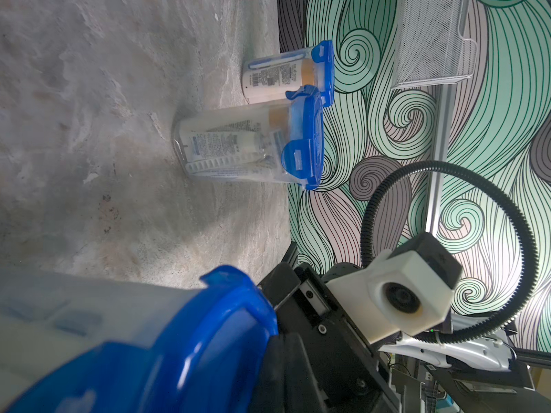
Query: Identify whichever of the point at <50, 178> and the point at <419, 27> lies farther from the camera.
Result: The point at <419, 27>
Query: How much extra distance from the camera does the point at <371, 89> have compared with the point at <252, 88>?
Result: Approximately 23.8 centimeters
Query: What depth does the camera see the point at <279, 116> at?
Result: Approximately 20.9 centimeters
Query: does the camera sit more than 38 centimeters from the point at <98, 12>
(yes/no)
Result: No
